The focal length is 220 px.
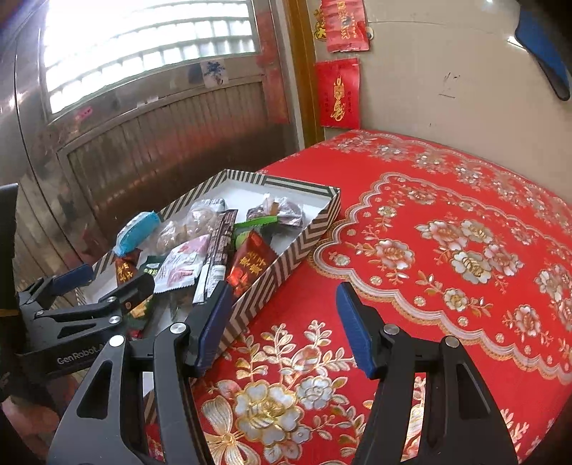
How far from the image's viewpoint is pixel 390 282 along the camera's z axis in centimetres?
19.2

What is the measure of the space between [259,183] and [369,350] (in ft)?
1.021

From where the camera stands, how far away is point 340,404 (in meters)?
0.117

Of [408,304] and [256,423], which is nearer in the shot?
[256,423]

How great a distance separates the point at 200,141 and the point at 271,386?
1.895 feet

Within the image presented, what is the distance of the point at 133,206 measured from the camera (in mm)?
457

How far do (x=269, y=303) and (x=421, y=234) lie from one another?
19.7cm

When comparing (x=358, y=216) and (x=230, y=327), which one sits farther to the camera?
(x=358, y=216)

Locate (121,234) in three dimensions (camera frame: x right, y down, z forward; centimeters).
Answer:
(-21.0, 0.0, 22.9)

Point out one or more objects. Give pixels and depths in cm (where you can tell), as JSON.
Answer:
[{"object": "tiled wall", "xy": [447, 71]}, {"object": "counter", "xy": [447, 229], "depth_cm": 23.1}]

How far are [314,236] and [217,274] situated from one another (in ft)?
0.366

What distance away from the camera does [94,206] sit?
377 mm

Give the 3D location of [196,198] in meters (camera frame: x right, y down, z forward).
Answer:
(-0.144, -0.059, 0.345)

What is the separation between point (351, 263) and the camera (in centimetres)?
21.9

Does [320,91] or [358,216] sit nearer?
[358,216]

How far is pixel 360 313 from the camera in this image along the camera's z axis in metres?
0.088

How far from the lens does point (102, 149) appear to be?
34.6 cm

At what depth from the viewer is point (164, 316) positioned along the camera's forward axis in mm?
193
